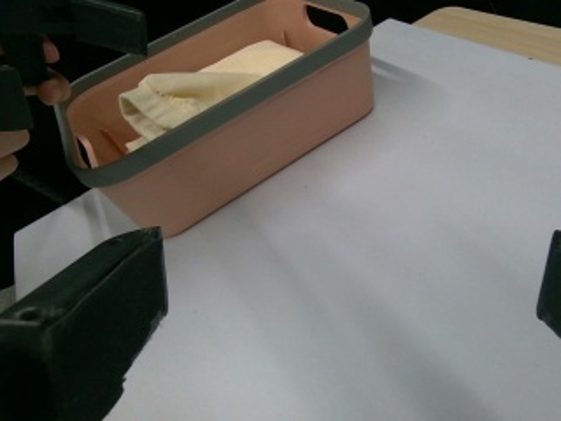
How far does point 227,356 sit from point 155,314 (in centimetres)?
17.5

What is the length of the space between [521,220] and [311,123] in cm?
18.1

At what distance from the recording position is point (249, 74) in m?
0.39

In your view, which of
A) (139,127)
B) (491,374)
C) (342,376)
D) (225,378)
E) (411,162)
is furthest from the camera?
(139,127)

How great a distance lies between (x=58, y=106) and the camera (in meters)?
0.37

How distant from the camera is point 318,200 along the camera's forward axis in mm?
310

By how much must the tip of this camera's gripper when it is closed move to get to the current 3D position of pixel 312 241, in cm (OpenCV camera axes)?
(0.6, 1.6, 17.3)

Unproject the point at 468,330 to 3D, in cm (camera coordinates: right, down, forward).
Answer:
(10.6, 6.7, 20.4)

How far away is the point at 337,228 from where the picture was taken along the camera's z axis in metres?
0.28

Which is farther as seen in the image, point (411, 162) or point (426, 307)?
point (411, 162)

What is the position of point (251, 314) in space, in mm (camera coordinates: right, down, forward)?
(-19, 70, 259)

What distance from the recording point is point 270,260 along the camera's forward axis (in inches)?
11.22

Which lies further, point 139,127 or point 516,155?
point 139,127

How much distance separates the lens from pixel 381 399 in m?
0.20

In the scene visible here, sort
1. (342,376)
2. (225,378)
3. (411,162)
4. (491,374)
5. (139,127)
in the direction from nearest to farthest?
(491,374) < (342,376) < (225,378) < (411,162) < (139,127)

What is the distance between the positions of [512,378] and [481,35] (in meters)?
0.41

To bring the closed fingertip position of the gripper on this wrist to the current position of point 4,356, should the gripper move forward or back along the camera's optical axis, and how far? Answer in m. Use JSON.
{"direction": "back", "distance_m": 0.056}

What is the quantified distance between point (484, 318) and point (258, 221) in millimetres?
180

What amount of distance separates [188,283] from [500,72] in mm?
338

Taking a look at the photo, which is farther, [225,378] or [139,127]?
[139,127]

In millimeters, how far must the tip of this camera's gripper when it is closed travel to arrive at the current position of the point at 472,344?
140

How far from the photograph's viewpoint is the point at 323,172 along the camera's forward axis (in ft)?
1.08

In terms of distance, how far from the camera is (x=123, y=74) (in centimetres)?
40.7

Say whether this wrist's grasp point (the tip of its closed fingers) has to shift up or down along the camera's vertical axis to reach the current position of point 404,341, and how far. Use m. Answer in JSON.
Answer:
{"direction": "down", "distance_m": 0.069}

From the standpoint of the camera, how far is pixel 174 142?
0.27m

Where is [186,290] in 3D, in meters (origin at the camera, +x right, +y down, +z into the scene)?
(-0.069, 0.060, 0.291)

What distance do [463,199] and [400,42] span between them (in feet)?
0.85
